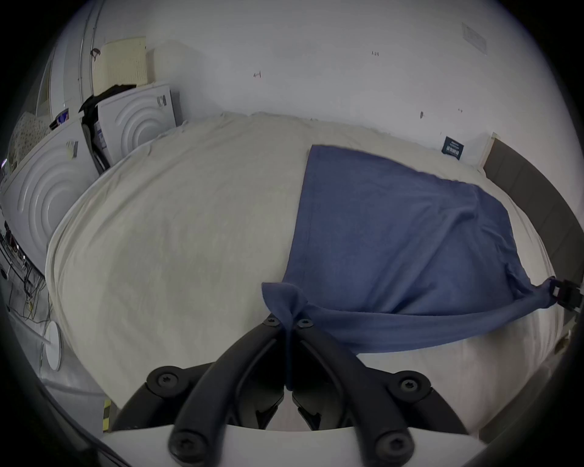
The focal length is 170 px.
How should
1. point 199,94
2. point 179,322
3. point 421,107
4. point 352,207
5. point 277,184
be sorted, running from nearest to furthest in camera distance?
1. point 179,322
2. point 352,207
3. point 277,184
4. point 421,107
5. point 199,94

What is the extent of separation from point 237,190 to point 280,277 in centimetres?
16.9

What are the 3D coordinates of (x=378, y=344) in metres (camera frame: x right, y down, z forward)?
(0.076, 0.097, 0.120)

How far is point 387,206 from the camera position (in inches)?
9.62

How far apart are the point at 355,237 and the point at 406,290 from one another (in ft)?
0.28

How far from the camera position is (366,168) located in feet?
1.03

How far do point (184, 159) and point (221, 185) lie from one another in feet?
0.67

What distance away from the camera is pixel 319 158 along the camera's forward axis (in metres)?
0.34

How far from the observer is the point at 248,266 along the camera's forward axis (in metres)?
0.18

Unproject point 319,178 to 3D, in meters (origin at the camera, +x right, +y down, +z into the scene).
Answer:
(0.047, -0.096, 0.288)

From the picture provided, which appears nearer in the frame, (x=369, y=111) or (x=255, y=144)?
(x=255, y=144)

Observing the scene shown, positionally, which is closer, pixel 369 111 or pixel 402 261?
pixel 402 261

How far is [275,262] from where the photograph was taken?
183 mm

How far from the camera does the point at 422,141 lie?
774 millimetres

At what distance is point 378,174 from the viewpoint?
304 mm

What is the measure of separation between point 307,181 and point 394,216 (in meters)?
0.15

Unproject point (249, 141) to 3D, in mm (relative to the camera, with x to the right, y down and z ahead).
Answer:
(-120, -260, 432)

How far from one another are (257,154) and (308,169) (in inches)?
5.45

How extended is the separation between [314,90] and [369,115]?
34.3cm

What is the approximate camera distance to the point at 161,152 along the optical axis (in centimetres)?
42.4

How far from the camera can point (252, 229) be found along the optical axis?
0.21 m

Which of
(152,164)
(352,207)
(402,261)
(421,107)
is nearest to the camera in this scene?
(402,261)

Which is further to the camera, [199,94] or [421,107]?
[199,94]
